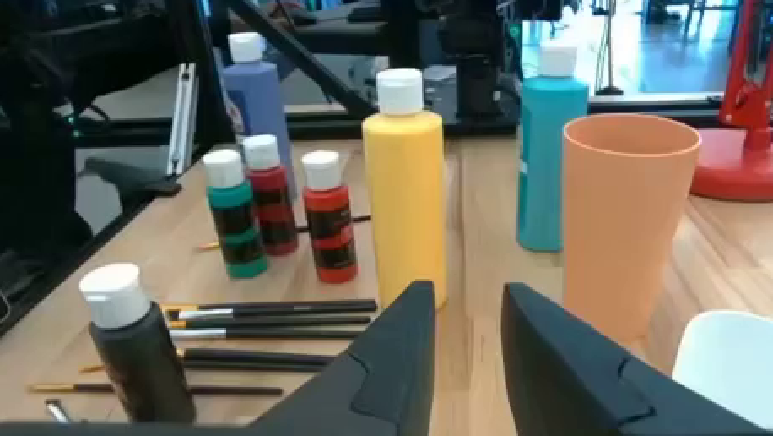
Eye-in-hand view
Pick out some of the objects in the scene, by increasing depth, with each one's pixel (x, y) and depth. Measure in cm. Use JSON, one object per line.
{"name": "black paint bottle", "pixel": [130, 335], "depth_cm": 26.4}
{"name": "orange plastic cup", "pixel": [627, 178], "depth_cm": 29.2}
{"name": "yellow paint bottle", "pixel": [404, 142], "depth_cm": 32.1}
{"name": "paintbrush", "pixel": [191, 357], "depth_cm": 35.5}
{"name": "teal paint bottle", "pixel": [552, 98], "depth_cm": 39.1}
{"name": "red paint bottle", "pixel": [326, 200], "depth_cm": 39.6}
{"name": "paintbrush", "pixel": [350, 306], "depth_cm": 39.8}
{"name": "teal paint bottle", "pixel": [230, 198], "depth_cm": 41.1}
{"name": "red paint bottle", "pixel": [267, 176], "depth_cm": 43.8}
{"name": "purple paint bottle", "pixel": [252, 85], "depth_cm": 49.6}

